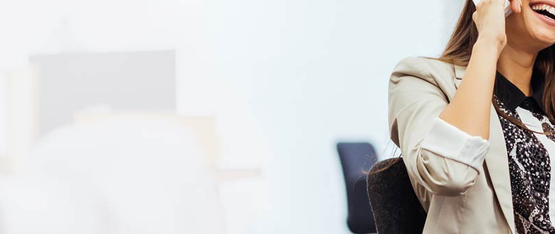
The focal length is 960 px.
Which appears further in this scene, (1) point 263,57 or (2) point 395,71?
(1) point 263,57

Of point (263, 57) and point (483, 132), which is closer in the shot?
point (483, 132)

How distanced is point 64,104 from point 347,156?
1.48 m

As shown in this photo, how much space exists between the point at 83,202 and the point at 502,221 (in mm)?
1706

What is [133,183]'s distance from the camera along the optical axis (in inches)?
124

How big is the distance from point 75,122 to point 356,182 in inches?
36.5

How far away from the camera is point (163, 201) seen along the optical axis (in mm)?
3211

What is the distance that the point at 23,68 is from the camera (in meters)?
2.99

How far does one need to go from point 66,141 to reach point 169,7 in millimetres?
597

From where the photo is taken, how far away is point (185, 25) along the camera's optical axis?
3.32 m

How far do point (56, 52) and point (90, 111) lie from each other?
0.22m

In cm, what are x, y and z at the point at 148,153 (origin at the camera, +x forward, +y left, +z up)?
(319, 43, -12)

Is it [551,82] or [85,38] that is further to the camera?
[85,38]

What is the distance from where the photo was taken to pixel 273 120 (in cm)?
371

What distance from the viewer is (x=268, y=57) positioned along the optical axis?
363cm

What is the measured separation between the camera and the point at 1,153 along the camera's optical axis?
2.93 m

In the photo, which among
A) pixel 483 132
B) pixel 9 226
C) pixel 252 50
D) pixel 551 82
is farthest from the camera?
pixel 252 50

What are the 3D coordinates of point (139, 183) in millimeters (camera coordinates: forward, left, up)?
(3159, 453, -218)

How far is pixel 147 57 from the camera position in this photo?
3.23 m

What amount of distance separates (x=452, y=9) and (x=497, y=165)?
327 cm

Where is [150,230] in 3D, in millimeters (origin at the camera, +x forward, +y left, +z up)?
(3163, 416, -370)

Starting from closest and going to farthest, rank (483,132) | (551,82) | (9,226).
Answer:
1. (483,132)
2. (551,82)
3. (9,226)

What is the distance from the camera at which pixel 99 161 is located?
309 cm
